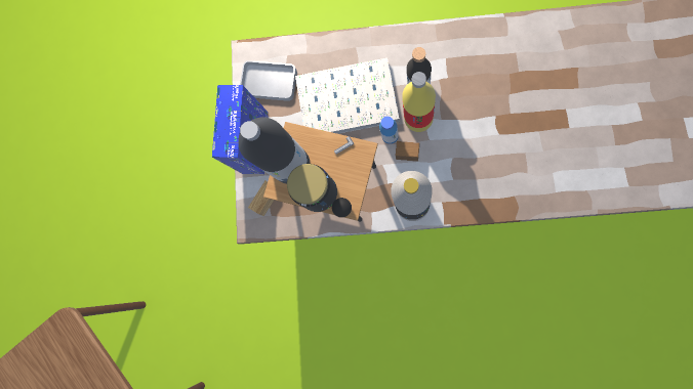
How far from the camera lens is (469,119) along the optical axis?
55.84 inches

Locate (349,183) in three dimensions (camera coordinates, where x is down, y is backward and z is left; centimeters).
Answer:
(-2.4, -121.9, -0.6)

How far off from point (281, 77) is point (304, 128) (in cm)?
30.9

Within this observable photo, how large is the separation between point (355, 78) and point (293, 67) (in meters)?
0.169

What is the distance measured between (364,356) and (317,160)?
1.058 m

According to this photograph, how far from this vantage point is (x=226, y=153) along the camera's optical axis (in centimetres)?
125.6

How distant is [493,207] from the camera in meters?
1.380

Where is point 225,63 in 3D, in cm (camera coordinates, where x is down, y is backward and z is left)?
(-53.3, -227.3, 49.4)

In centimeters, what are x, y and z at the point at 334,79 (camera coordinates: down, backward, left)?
(-30.2, -144.5, 3.1)

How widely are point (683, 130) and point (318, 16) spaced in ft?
4.712

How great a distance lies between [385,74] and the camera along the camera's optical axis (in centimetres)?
142.9

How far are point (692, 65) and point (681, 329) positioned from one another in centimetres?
102.4

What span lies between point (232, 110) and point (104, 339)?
134.2 cm

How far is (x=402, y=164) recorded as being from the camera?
1.424 m

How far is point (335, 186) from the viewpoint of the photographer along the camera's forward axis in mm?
1195

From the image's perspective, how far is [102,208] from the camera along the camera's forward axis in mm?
2252

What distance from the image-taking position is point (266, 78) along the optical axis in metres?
1.500

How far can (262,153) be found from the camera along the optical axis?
0.983 meters
